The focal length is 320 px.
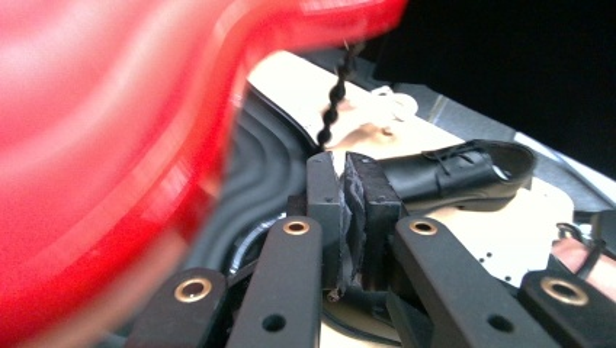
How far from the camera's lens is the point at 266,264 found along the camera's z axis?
6.2 cm

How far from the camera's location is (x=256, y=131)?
13.38 inches

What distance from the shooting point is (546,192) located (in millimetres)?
533

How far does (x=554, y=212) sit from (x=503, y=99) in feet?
3.044

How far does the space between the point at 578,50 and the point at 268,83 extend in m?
1.033

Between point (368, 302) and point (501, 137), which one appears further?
point (501, 137)

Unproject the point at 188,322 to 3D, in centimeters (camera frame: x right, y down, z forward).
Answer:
(-2.0, 2.4, 5.1)

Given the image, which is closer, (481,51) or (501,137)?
(481,51)

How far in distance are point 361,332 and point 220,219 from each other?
0.655ft

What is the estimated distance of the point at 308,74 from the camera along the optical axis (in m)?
0.620

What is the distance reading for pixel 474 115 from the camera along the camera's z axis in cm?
179.5

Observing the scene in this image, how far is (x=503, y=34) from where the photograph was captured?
1098mm

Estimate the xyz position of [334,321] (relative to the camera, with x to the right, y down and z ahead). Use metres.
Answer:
(0.029, 0.163, 0.349)

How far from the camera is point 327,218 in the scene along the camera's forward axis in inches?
3.20

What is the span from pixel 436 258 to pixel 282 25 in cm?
10.6

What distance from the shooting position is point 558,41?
1.006 m

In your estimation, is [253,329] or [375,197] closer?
[253,329]
